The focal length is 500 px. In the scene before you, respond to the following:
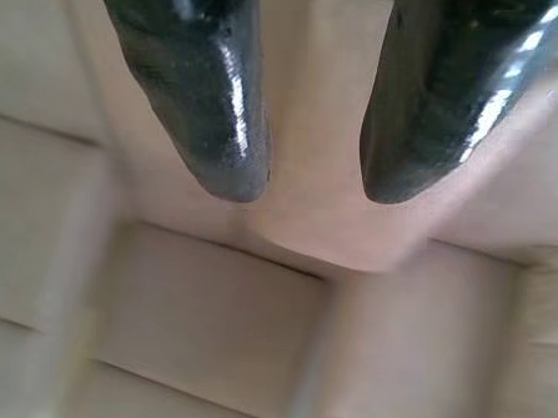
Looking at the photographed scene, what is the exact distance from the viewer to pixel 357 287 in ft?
3.288

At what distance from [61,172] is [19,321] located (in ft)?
1.008

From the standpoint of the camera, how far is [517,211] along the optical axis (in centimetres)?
87.0

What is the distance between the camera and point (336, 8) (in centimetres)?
49.8

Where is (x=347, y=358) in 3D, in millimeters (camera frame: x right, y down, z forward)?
(135, 294, 969)

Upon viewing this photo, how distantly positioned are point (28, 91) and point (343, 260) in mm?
667

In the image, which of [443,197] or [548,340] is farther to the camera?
[548,340]

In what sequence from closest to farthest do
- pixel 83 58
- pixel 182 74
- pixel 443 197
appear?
pixel 182 74 < pixel 443 197 < pixel 83 58

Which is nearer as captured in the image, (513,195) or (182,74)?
(182,74)

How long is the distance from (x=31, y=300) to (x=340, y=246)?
0.615 meters

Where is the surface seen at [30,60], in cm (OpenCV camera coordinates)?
(-43.1, -25.7, 87.7)

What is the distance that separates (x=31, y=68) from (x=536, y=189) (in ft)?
2.886

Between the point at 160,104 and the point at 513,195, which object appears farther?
the point at 513,195

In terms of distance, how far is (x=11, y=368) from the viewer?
944 mm

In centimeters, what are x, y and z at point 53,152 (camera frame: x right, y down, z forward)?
(-46.3, -11.4, 102.6)

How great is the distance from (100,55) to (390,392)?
2.632 feet

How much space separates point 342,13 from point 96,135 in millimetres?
702

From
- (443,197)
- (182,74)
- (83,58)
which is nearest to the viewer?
(182,74)

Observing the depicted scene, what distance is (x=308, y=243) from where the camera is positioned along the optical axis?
0.880 metres

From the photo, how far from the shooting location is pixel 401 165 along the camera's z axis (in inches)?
3.38

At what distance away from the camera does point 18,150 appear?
1022 millimetres

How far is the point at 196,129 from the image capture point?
0.069m

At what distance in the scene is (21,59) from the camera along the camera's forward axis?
87.9 centimetres
